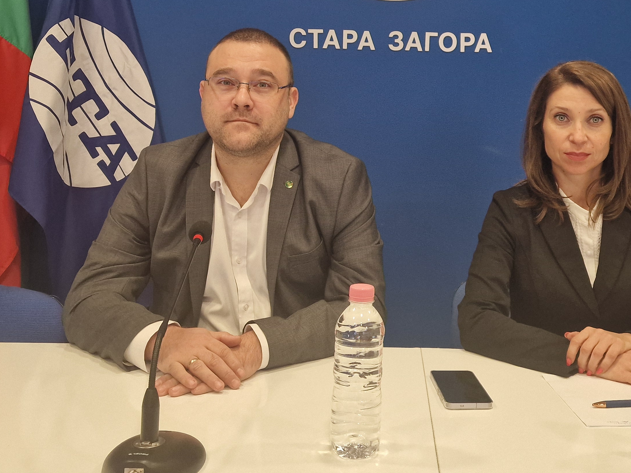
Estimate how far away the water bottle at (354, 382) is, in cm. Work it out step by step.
Edge pixels: (361, 284), (353, 459)
True size ≈ 22.6 cm
Apparent size = √((361 - 353)² + (459 - 284)²) = 175 px
Focal length ≈ 770 px
Distance from the camera = focal length · true size / apparent size = 770 · 22.6 / 175 = 99.4 cm
